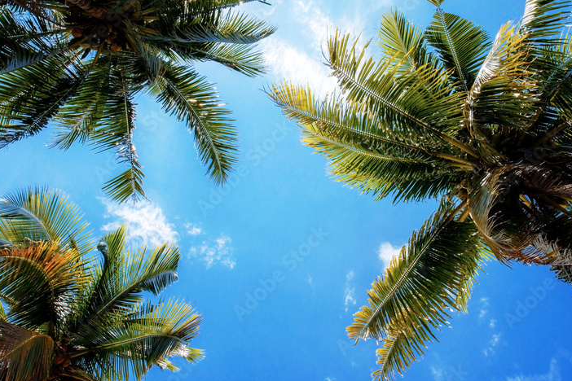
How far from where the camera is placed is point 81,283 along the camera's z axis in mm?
9036

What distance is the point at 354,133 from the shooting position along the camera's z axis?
7.31 m

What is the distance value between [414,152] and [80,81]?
22.5ft

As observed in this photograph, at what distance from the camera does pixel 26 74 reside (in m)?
9.36

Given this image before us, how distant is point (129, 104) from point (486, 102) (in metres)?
7.29

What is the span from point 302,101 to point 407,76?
1667 mm

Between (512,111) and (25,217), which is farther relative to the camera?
(25,217)

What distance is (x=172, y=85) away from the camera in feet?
33.9

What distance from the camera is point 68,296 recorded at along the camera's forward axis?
893 cm

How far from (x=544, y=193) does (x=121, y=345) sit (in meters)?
8.11

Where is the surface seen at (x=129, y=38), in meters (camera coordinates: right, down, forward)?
(-2.92, -2.87, 8.85)

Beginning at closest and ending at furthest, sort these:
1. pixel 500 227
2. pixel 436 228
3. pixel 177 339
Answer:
pixel 500 227, pixel 436 228, pixel 177 339

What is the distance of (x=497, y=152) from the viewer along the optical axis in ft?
21.7

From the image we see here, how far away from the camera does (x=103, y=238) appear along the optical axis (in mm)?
9952

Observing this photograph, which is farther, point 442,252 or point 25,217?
point 25,217

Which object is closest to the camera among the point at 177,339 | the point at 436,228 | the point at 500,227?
the point at 500,227

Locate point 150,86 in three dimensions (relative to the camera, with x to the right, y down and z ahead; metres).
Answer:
(-3.00, -2.33, 10.48)

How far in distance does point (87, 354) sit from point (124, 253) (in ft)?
6.57

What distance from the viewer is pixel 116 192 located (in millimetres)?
10100

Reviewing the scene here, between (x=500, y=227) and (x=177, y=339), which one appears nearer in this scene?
(x=500, y=227)

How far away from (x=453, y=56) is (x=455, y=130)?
66.3 inches

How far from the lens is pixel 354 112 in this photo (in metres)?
7.16

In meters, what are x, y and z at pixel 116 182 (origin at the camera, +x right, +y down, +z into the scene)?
(-3.56, -0.18, 10.11)
